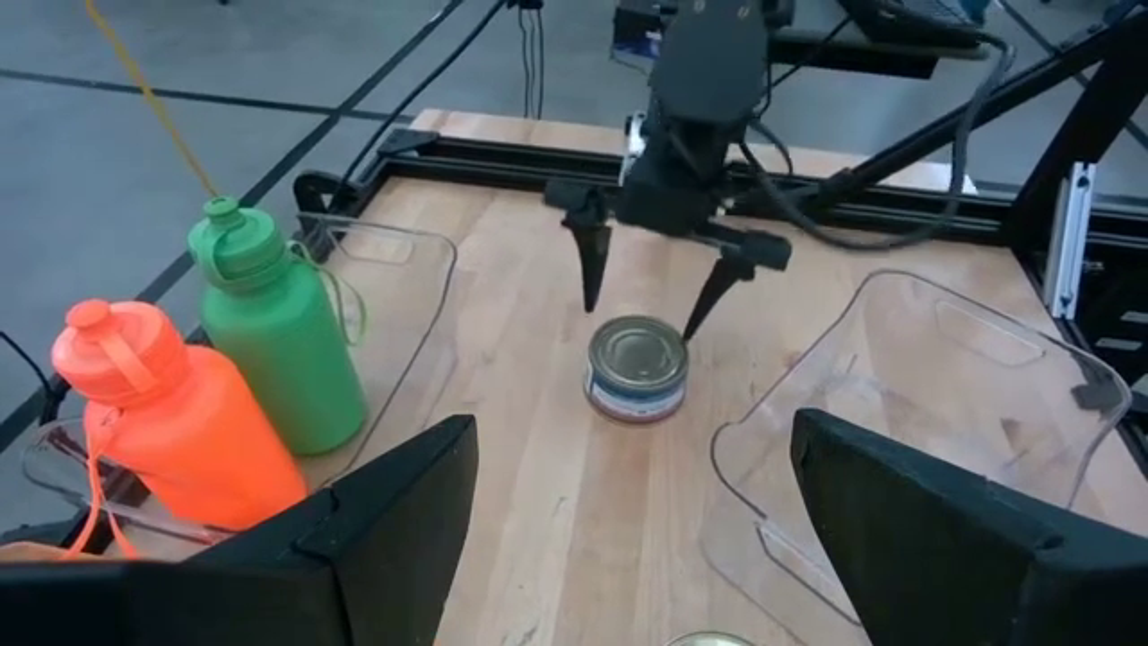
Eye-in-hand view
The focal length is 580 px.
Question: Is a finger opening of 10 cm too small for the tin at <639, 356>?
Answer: No

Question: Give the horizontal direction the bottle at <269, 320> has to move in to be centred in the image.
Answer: right

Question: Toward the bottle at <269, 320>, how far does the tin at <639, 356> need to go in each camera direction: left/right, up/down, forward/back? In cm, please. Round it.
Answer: left by 23, up by 3, back by 11

